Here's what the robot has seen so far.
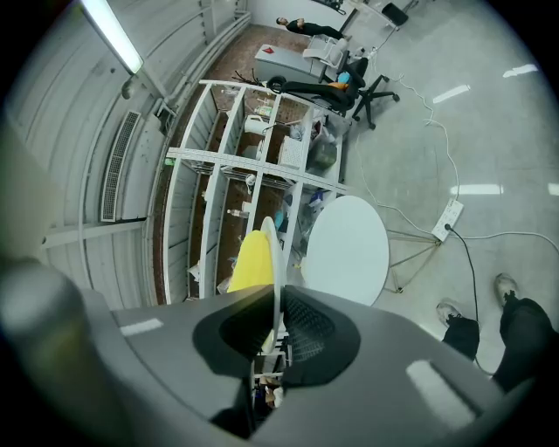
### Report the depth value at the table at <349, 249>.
0.45 meters.

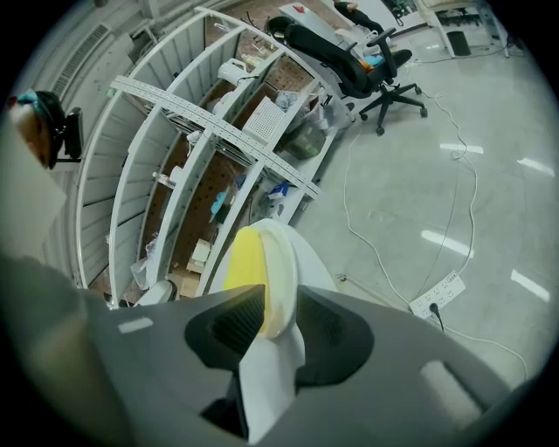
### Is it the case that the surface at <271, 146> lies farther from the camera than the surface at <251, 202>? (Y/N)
N.

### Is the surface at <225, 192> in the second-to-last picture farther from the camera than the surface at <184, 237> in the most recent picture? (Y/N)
Y.

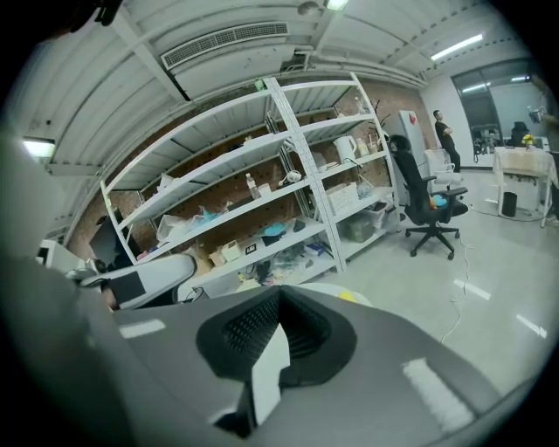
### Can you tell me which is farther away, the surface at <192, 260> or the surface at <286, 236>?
The surface at <286, 236>.

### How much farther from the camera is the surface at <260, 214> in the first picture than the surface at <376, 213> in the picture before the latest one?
1.22 meters.

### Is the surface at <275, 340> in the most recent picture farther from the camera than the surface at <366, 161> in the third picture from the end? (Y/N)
N.

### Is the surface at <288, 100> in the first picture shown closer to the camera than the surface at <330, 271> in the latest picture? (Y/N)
N.

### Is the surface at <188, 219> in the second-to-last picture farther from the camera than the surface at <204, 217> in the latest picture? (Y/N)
Y.

